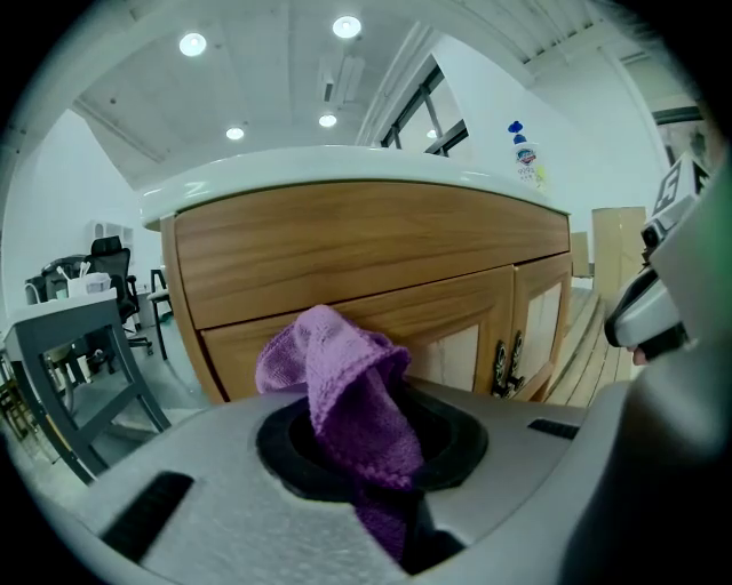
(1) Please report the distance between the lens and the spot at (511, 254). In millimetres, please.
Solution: 148 millimetres.
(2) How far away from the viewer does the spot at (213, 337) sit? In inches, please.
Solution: 3.2 inches.
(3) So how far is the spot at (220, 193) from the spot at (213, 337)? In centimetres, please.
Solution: 8.5 centimetres.
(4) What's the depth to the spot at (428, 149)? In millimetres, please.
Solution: 3195 millimetres.
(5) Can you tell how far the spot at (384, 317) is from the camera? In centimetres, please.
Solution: 11.4 centimetres.
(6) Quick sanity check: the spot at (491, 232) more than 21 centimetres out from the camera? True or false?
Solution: False.
